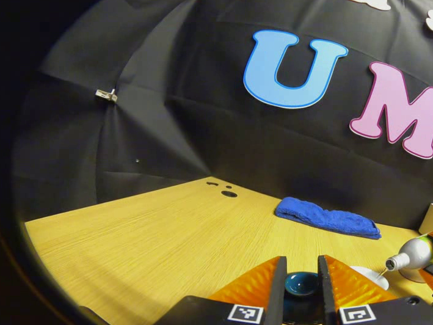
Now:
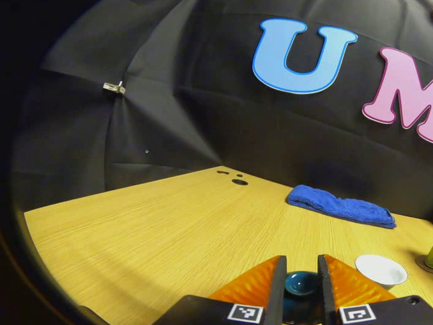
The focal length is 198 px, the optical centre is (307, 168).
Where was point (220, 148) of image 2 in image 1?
[210, 159]
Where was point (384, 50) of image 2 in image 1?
[373, 64]
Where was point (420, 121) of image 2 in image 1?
[406, 135]
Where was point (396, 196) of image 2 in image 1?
[381, 208]
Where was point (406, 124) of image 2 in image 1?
[392, 139]
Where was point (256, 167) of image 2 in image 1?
[245, 178]
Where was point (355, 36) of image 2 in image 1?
[345, 50]
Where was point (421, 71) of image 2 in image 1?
[408, 86]
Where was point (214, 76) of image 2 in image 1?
[206, 87]
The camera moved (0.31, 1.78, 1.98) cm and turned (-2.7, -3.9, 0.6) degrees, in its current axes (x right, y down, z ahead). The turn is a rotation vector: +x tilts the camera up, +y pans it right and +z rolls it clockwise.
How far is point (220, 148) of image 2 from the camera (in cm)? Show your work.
Same point in image 1: (210, 159)
Lens distortion: too large to triangulate
Depth ~ 73.5 cm
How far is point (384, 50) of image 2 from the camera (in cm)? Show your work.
Same point in image 1: (373, 64)
Lens distortion: too large to triangulate
Depth ~ 56.2 cm
